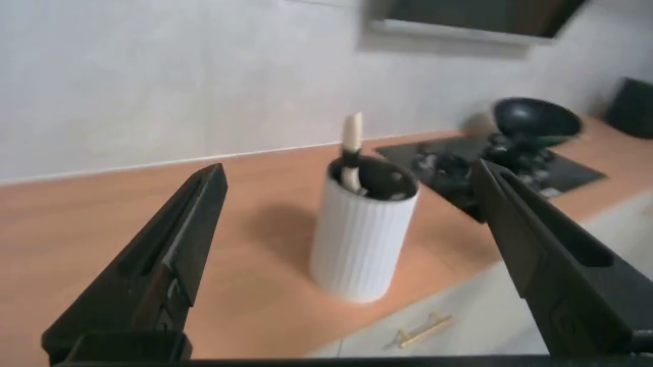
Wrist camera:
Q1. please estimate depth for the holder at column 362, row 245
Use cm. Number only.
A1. 48.0

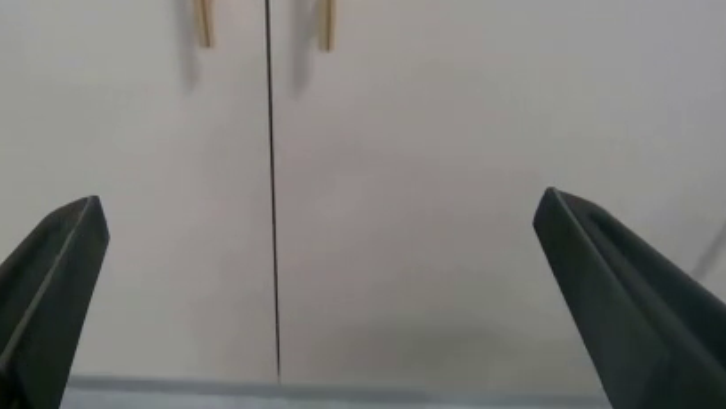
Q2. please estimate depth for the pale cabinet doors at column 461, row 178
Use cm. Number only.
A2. 50.8

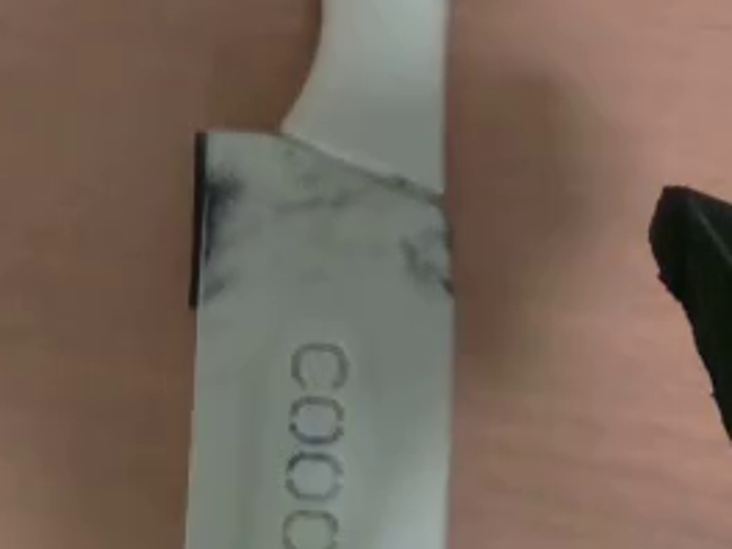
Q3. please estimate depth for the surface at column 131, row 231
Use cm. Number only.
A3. 17.1

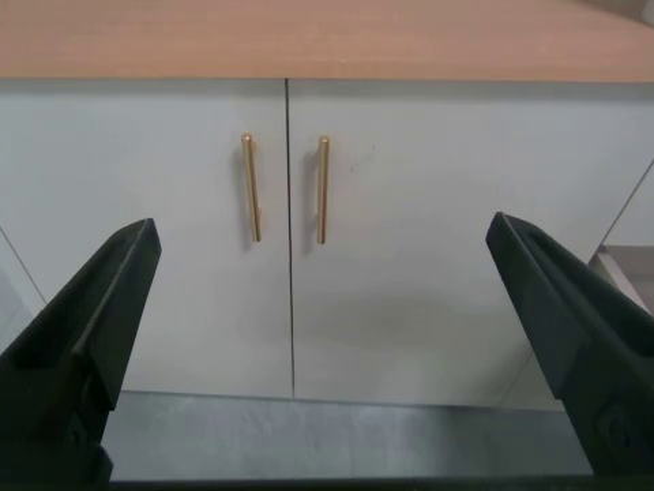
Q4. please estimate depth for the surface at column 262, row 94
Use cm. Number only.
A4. 44.5

